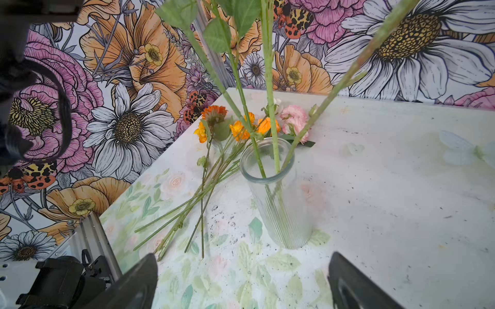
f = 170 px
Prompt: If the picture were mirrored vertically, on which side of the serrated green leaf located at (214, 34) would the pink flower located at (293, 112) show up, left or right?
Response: right

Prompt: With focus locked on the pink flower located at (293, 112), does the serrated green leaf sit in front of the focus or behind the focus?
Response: in front of the focus

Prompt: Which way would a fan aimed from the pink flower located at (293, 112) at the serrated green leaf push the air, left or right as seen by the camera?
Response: left

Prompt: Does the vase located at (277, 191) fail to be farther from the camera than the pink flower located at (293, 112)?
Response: yes

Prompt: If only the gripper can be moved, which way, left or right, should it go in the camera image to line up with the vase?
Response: right

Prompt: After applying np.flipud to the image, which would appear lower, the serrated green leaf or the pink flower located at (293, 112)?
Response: the serrated green leaf

